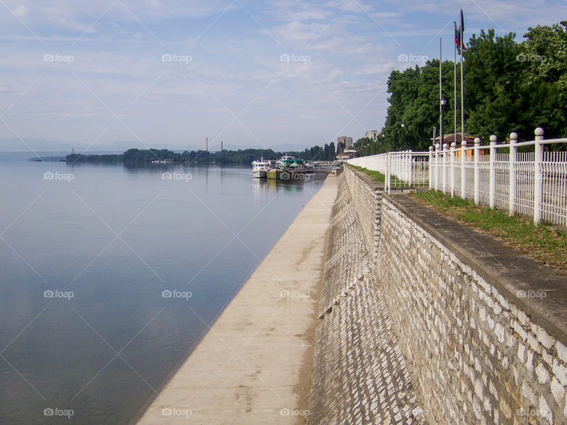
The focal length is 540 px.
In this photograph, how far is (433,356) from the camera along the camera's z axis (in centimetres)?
662

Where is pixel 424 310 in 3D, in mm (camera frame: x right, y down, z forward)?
(1928, 1338, 7449)

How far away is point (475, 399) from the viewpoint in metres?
4.82

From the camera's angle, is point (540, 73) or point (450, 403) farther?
point (540, 73)

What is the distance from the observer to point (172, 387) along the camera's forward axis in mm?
12078

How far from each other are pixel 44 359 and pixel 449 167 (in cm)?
1219

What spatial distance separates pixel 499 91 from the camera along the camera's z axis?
36812mm

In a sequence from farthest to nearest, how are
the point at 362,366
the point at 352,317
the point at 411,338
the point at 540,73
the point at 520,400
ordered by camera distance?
1. the point at 540,73
2. the point at 352,317
3. the point at 362,366
4. the point at 411,338
5. the point at 520,400

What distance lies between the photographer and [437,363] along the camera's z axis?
638 centimetres

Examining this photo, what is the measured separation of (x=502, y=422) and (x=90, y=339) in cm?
1509

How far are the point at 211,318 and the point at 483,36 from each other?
31376 mm

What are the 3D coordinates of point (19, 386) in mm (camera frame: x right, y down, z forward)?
(-6714, 4419, 13828)

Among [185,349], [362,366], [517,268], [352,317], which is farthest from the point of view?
[185,349]

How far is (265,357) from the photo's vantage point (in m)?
13.3

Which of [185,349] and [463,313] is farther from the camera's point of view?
[185,349]

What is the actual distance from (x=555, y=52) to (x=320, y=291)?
25007 mm

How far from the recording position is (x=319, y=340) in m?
13.9

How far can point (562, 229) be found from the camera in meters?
6.32

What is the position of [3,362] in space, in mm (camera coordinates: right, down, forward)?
(-7767, 4175, 15117)

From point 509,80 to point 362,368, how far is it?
1325 inches

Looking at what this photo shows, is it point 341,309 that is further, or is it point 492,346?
point 341,309

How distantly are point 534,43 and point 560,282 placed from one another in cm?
3681

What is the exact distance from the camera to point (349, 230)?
24.9 metres
